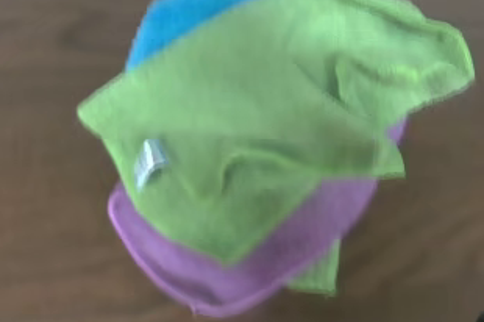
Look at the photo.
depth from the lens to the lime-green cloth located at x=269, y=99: 29.3 centimeters.
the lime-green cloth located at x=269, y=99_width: 12.0 centimeters.
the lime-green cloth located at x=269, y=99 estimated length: 24.5 centimeters.
